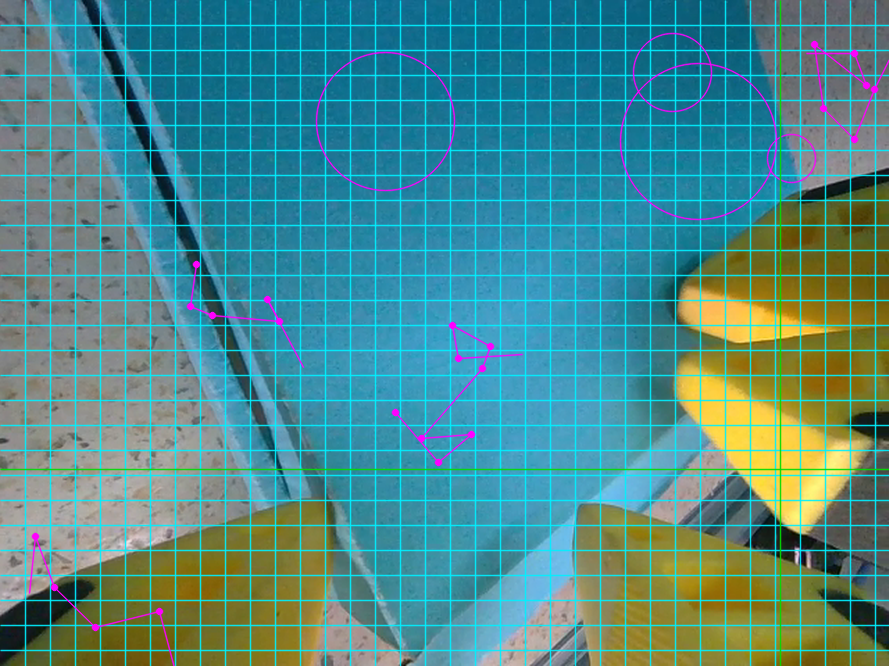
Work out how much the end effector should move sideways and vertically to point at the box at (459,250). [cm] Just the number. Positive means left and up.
(-0.1, +3.8)

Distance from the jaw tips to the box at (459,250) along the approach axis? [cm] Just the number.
3.6

